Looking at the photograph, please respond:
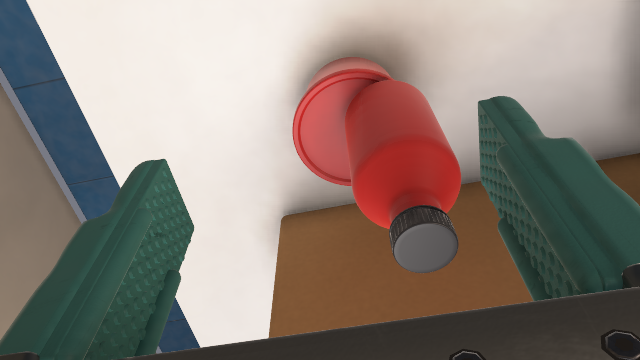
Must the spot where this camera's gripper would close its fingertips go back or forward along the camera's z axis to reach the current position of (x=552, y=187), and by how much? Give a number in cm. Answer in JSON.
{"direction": "back", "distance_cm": 5.3}

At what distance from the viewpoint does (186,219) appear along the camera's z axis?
0.157 meters

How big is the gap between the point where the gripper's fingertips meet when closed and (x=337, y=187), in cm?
40.7

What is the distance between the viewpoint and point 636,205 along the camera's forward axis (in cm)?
9.0

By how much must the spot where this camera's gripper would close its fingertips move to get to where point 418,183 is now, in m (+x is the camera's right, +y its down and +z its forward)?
(0.060, 0.006, 0.152)

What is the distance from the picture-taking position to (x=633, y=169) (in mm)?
510

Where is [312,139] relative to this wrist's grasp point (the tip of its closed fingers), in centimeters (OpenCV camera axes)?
(-0.8, -3.3, 29.3)

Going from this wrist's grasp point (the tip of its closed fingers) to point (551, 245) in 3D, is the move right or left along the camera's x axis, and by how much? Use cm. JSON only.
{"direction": "right", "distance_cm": 4.1}

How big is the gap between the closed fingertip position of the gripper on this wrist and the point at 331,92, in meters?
0.279

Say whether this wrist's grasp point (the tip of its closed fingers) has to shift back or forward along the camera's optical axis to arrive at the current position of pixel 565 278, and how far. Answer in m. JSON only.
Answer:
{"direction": "back", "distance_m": 0.059}

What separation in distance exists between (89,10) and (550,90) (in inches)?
18.04

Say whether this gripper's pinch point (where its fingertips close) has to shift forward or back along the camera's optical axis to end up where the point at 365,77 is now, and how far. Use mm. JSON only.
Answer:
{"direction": "forward", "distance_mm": 260}

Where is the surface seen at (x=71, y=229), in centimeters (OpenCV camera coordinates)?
(-73.4, 14.6, 144.4)

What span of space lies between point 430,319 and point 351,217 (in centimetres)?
47.8

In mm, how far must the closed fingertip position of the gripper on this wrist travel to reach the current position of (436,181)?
173

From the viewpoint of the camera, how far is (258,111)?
1.675 ft

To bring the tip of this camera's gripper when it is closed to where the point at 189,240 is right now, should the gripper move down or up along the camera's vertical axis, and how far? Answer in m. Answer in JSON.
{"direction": "down", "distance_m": 0.023}

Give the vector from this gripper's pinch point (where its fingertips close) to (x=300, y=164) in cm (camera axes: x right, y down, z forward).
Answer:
(-2.3, -1.4, 39.0)

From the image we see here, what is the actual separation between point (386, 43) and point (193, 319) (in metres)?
0.447

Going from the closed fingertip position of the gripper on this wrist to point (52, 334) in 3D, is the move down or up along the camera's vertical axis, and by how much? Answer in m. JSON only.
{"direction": "down", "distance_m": 0.033}
